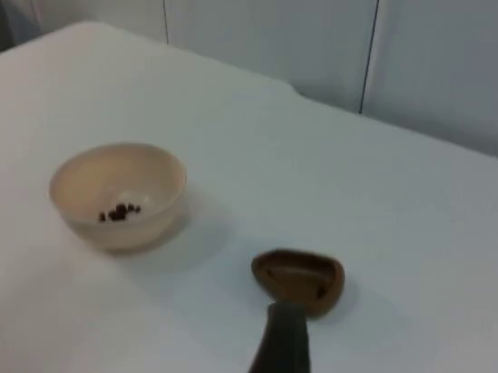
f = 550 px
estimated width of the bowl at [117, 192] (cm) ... 14
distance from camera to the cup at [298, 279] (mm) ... 559
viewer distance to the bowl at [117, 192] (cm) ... 67
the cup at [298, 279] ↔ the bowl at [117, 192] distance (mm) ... 249
